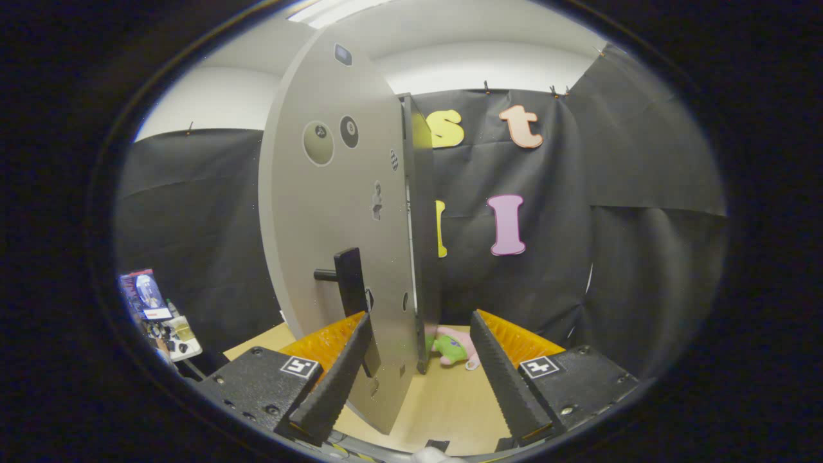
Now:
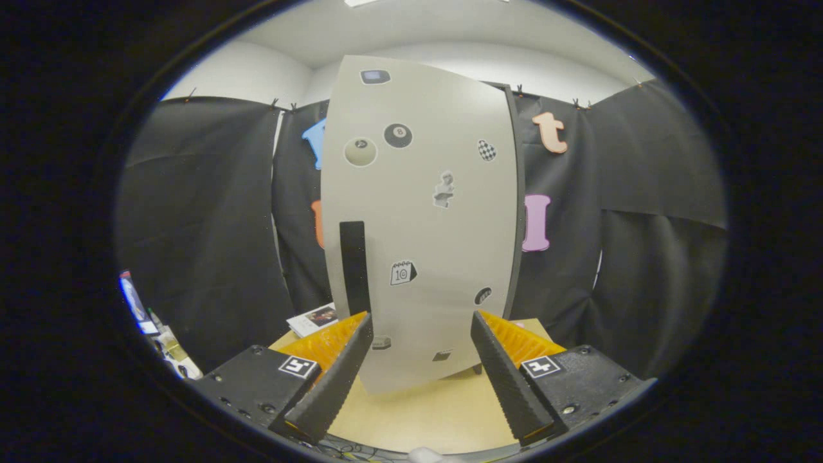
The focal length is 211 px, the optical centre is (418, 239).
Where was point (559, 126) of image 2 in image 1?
[532, 118]
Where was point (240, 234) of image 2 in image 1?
[250, 243]
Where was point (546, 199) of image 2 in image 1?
[518, 199]
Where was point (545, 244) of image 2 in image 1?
[520, 247]
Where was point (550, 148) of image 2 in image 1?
[521, 144]
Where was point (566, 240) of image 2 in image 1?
[549, 241]
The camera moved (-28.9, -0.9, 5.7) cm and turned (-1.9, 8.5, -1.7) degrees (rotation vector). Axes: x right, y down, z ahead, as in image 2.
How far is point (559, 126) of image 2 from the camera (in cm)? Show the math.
In image 1: (532, 118)
Lens distortion: too large to triangulate
Depth by eye ≈ 80.7 cm
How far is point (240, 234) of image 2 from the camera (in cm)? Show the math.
In image 1: (250, 243)
Lens distortion: too large to triangulate
Depth by eye ≈ 81.8 cm
